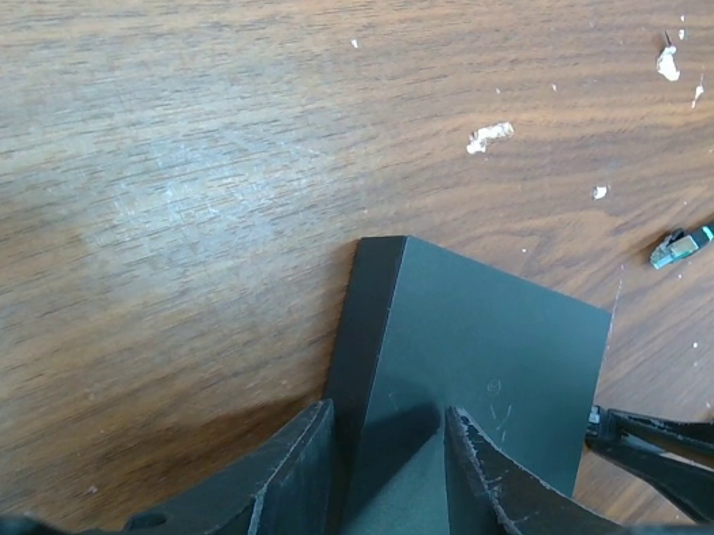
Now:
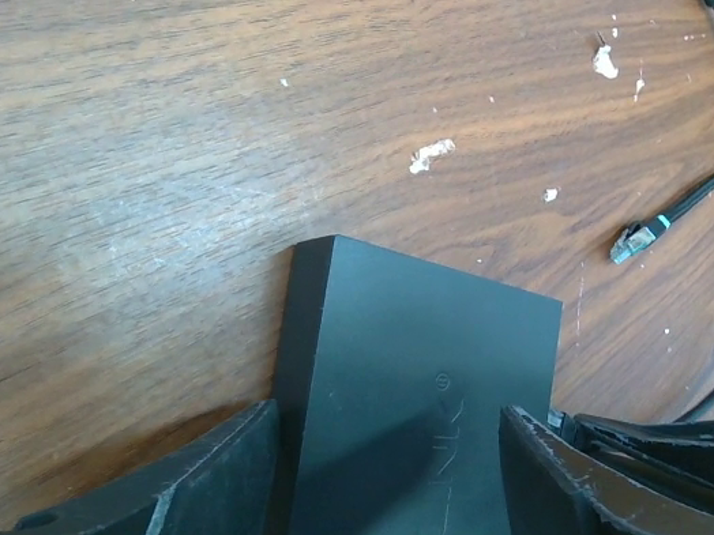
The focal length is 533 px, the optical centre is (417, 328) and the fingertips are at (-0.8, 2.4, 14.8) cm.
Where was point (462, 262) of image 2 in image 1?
[507, 249]
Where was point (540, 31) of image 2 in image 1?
[609, 24]
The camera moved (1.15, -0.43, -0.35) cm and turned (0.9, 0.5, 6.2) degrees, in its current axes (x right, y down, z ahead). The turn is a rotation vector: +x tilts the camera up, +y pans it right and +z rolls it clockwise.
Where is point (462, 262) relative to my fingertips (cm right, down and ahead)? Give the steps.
In image 1: (507, 249)
Lens distortion: small
With the camera's turn undone = (507, 249) rotated by (-0.9, -0.5, -6.2) degrees = (493, 249)
Disparity in x = 493 - 462 = 31 px
Pixels from centre = 493 - 417 = 76 px
Depth = (focal length × move right - pixels from centre × move ahead) / disparity = (533 × 1.15 - 76 × (-0.35)) / 31 = (612.95 - (-26.6)) / 31 = 639.55 / 31 = 20.6 cm
Right of the camera = (x - centre x) × depth / focal length = (462 - 417) × 20.6 / 533 = 1.7 cm
Down from the camera = (y - centre y) × depth / focal length = (262 - 328) × 20.6 / 533 = -2.6 cm
From the fingertips = (right, down, depth) - fingertips = (1.7, -2.6, 20.6) - (-0.8, 2.4, 14.8) = (2.5, -5.0, 5.8) cm
If I closed now, would that point be between the fingertips? no
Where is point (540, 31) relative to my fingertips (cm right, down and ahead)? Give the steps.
In image 1: (609, 24)
Lens distortion: small
With the camera's turn undone = (609, 24) rotated by (-0.9, -0.5, -6.2) degrees = (569, 17)
Disparity in x = 569 - 540 = 29 px
Pixels from centre = 569 - 417 = 152 px
Depth = (focal length × move right - pixels from centre × move ahead) / disparity = (533 × 1.15 - 152 × (-0.35)) / 29 = (612.95 - (-53.2)) / 29 = 666.15 / 29 = 23.0 cm
Right of the camera = (x - centre x) × depth / focal length = (540 - 417) × 23.0 / 533 = 5.3 cm
Down from the camera = (y - centre y) × depth / focal length = (31 - 328) × 23.0 / 533 = -12.8 cm
From the fingertips = (right, down, depth) - fingertips = (5.3, -12.8, 23.0) - (-0.8, 2.4, 14.8) = (6.1, -15.2, 8.2) cm
If I closed now, would that point be between the fingertips? no
